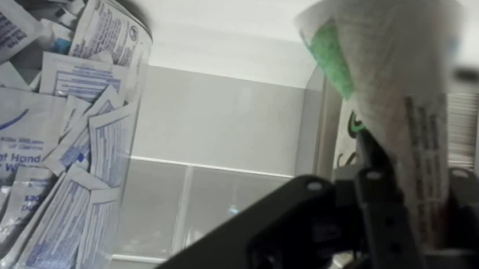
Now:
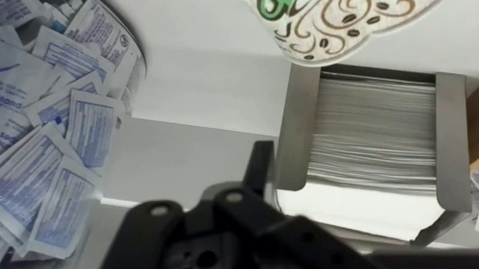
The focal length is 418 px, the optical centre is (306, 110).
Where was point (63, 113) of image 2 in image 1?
[84, 148]
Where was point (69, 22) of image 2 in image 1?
[72, 34]
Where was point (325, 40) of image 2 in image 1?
moved
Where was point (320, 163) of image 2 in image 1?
hidden
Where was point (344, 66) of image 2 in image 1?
hidden
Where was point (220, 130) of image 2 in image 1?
[222, 77]
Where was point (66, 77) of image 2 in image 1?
[81, 106]
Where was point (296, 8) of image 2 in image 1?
moved
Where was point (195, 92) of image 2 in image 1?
[202, 53]
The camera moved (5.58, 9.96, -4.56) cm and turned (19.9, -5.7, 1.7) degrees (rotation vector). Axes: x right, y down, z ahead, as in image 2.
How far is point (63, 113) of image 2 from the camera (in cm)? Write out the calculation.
Match in image 1: (84, 148)
Lens distortion: small
With the camera's turn undone = (84, 148) rotated by (-19.9, 5.7, -1.7) degrees = (120, 307)
Disparity in y = 307 − 113 = 194 px
Pixels from centre = 307 − 110 = 197 px
Depth = (focal length × move down − pixels from centre × move ahead) / disparity = (418 × 9.96 − 197 × (-4.56)) / 194 = (4163.28 − (-898.32)) / 194 = 5061.6 / 194 = 26.1 cm
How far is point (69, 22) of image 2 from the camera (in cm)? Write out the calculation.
Match in image 1: (72, 34)
Lens distortion: small
With the camera's turn undone = (72, 34) rotated by (-19.9, 5.7, -1.7) degrees = (124, 187)
Disparity in y = 187 − 22 = 165 px
Pixels from centre = 187 − 110 = 77 px
Depth = (focal length × move down − pixels from centre × move ahead) / disparity = (418 × 9.96 − 77 × (-4.56)) / 165 = (4163.28 − (-351.12)) / 165 = 4514.4 / 165 = 27.4 cm
